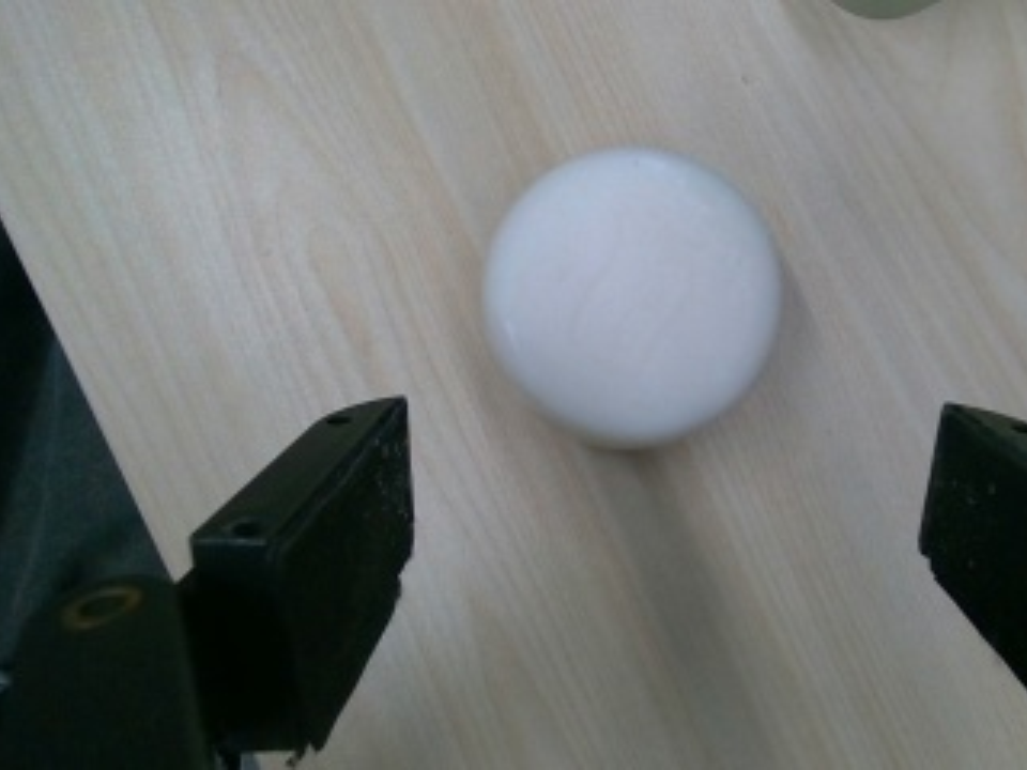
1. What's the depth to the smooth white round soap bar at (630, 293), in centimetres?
The camera is 14.7 cm from the smooth white round soap bar at (630, 293).
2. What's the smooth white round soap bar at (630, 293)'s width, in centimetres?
6.3 cm wide.
